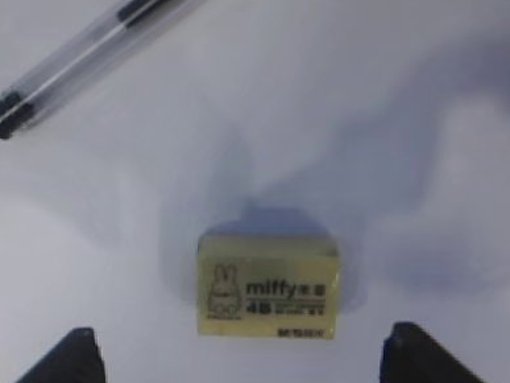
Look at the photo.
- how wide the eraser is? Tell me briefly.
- Around 3.2 centimeters across.
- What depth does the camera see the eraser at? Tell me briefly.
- About 14.4 centimeters from the camera.
